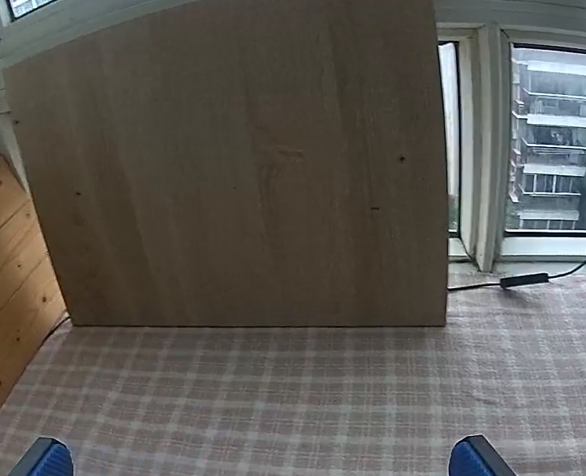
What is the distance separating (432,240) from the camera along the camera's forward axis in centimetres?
50.1

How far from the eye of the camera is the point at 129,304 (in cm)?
61.5

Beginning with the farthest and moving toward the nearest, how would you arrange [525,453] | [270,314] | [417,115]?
1. [270,314]
2. [417,115]
3. [525,453]

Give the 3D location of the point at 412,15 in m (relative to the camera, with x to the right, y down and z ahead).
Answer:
(0.124, -0.231, 0.418)

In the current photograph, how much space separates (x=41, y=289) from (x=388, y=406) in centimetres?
55.7

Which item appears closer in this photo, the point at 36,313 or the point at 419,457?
the point at 419,457

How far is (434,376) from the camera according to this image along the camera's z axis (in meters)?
0.468

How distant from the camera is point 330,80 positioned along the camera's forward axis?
457mm

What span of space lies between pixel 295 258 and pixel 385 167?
0.151 m

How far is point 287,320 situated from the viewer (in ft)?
1.888

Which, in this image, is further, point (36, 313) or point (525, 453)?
point (36, 313)

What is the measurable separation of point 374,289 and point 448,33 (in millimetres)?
317

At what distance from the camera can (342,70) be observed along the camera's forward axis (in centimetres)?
45.2

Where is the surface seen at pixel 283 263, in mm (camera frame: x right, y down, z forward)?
(-12, 30, 546)

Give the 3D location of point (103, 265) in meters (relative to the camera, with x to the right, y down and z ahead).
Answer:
(-0.263, 0.034, 0.598)

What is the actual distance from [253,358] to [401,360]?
17.5cm

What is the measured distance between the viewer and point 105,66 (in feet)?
1.616

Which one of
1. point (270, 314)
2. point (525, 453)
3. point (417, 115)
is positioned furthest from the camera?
point (270, 314)

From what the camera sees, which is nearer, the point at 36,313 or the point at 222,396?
the point at 222,396

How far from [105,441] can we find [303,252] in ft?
1.042

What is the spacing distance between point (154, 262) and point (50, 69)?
0.979ft

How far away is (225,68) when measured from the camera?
0.470m

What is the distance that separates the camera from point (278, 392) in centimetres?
48.0
